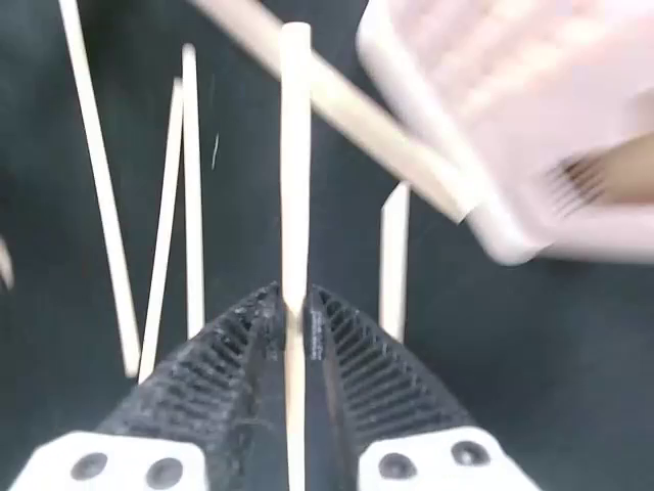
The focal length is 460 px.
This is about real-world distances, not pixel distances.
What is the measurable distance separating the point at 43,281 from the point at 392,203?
168 mm

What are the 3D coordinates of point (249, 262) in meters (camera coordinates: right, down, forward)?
(-0.034, 0.011, 0.224)

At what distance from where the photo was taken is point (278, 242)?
226 millimetres

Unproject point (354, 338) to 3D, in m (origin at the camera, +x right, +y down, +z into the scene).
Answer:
(0.008, 0.024, 0.111)

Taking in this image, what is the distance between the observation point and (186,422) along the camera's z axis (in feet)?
0.276

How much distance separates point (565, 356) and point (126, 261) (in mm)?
226

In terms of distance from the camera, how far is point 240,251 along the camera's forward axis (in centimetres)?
22.3

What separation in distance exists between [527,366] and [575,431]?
4.4 cm

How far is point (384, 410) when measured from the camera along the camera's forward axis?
9.0cm

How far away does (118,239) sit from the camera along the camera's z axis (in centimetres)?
21.6

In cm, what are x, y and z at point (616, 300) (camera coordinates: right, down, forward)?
(15.8, 3.3, 24.9)

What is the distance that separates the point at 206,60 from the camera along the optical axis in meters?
0.221

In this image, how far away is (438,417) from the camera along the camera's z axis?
0.087 metres

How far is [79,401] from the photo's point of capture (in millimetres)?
212

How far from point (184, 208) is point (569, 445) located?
23.1 centimetres

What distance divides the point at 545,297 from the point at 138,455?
22.4cm

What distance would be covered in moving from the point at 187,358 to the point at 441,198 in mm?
170

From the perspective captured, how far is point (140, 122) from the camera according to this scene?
0.218 m
